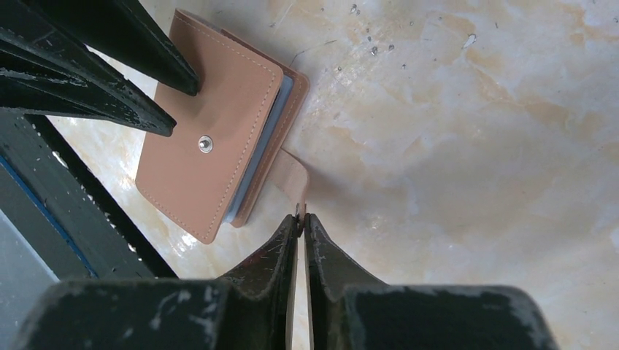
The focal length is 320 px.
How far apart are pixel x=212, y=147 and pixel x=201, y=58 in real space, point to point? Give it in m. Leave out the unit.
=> 0.043
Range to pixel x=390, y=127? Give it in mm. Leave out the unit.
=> 153
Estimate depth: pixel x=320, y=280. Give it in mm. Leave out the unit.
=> 75
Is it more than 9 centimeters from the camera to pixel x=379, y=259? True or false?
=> true
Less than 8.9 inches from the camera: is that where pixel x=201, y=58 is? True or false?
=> true
